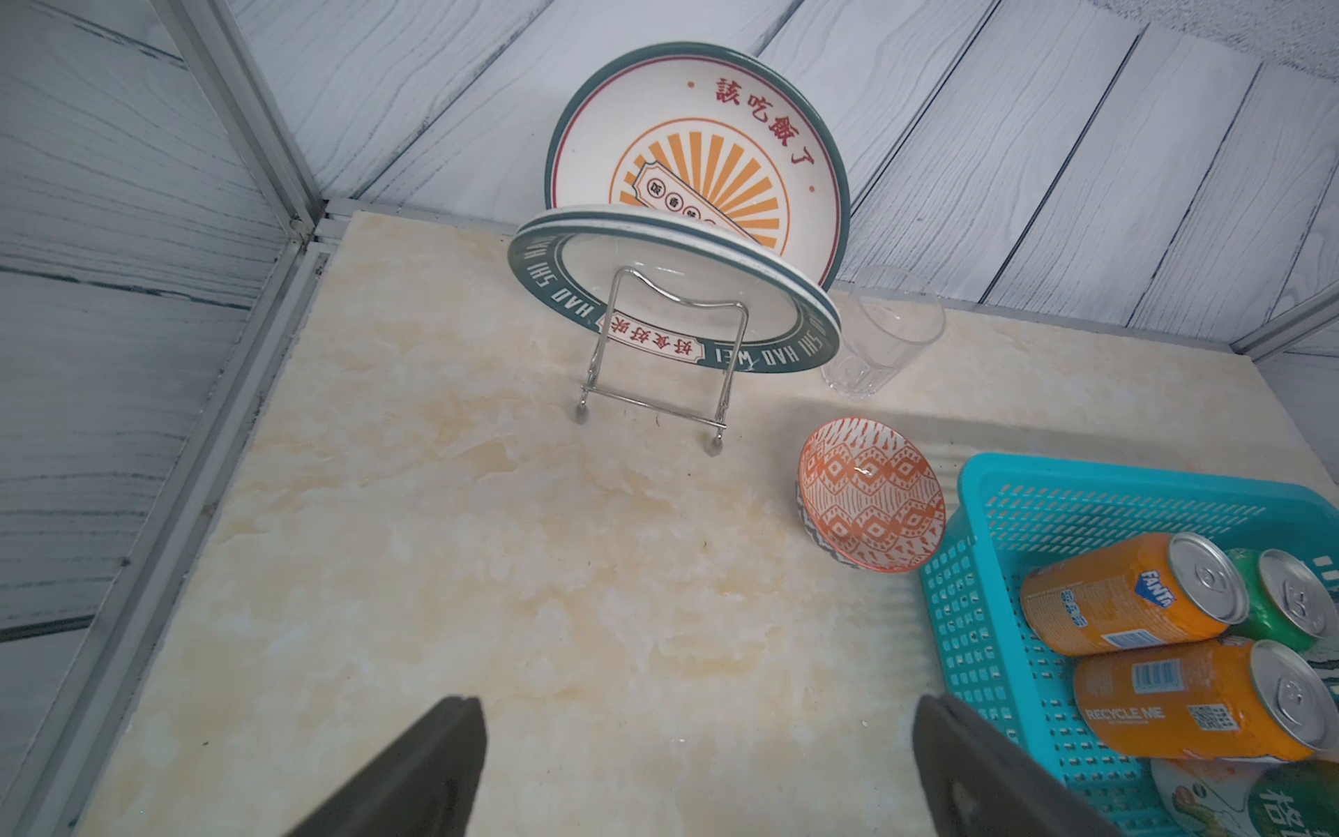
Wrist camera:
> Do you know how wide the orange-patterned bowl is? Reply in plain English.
107 mm
